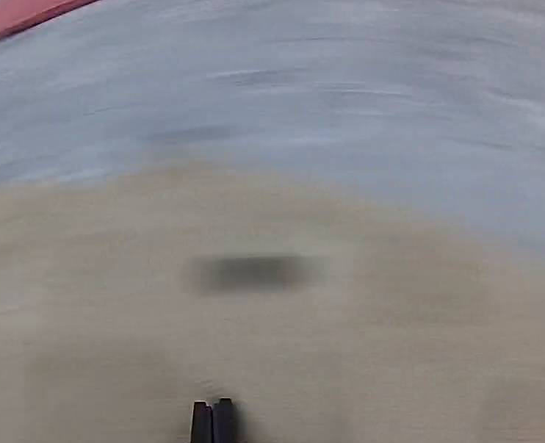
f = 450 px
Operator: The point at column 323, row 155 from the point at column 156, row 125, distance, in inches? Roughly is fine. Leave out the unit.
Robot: 4
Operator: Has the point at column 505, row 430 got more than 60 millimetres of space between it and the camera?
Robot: Yes
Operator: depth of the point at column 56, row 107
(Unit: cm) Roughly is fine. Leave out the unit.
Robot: 29
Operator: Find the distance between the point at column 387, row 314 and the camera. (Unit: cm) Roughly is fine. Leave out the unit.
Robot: 14
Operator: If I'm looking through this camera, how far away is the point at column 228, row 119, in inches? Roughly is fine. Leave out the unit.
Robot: 10
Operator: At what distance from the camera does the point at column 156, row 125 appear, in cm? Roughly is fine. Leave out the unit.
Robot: 25
